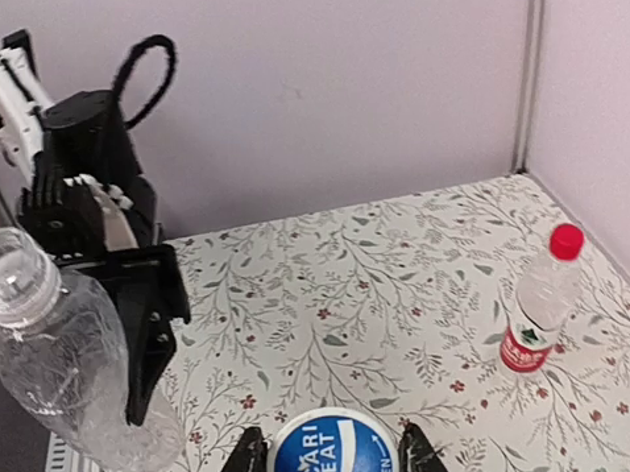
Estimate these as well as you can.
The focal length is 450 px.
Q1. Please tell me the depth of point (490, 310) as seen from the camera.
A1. About 57.9 cm from the camera.

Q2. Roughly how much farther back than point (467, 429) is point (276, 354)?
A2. Roughly 11.3 cm.

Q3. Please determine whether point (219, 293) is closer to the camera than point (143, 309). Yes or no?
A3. No.

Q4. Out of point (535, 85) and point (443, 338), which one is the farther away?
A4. I'd go with point (535, 85).

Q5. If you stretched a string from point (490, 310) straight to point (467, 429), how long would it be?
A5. I'd say 18.5 cm.

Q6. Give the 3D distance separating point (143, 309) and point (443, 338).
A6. It's about 42.3 cm.

